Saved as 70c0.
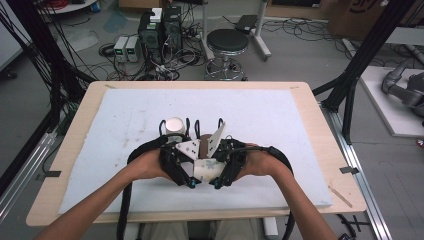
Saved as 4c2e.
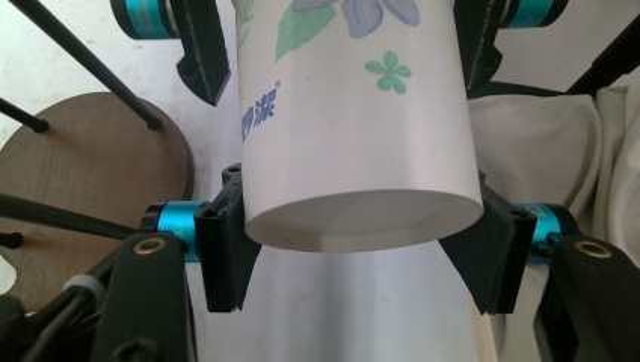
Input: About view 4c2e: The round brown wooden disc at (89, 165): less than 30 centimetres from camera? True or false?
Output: True.
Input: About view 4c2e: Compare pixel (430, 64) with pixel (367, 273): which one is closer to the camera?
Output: Pixel (430, 64).
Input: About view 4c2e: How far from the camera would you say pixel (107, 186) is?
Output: About 17.6 centimetres.
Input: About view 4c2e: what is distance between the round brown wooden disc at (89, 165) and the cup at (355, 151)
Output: About 18.3 centimetres.
